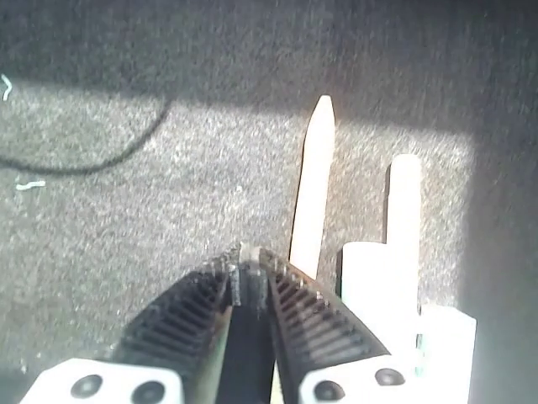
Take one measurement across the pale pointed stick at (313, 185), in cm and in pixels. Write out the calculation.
Physical span ≈ 1.2 cm
Endpoints: (299, 184), (327, 187)
Span in the image = √((327 - 299)² + (187 - 184)²) = 28 px
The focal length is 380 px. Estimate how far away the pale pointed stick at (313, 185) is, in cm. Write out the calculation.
Distance from the camera = focal length × physical span / span in the image = 380 × 1.2 / 28 = 16.3 cm
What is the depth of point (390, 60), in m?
0.166
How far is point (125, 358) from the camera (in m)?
0.085
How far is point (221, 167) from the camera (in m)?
0.160
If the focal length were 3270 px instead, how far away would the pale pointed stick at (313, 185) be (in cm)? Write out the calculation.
Distance from the camera = focal length × physical span / span in the image = 3270 × 1.2 / 28 = 140.1 cm
